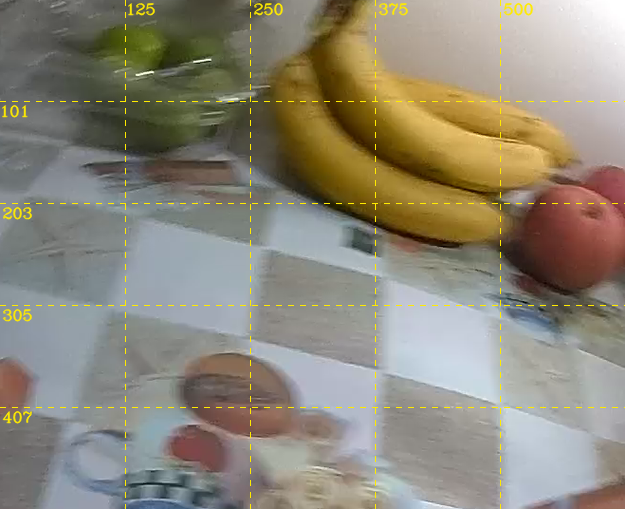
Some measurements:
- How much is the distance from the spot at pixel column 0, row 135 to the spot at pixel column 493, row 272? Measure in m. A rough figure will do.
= 0.33
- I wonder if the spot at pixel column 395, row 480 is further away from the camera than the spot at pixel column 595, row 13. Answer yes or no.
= No.
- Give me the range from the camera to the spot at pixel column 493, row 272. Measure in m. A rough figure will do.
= 0.37
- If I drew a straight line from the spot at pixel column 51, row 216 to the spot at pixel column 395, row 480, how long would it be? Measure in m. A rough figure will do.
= 0.22
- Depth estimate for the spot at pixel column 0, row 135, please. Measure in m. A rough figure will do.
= 0.34
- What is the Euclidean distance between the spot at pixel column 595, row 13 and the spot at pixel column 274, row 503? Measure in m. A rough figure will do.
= 0.43
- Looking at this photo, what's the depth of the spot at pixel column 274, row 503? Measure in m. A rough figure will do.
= 0.22
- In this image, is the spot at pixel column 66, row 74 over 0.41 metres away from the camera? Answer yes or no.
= No.
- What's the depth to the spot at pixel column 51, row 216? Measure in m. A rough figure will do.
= 0.29
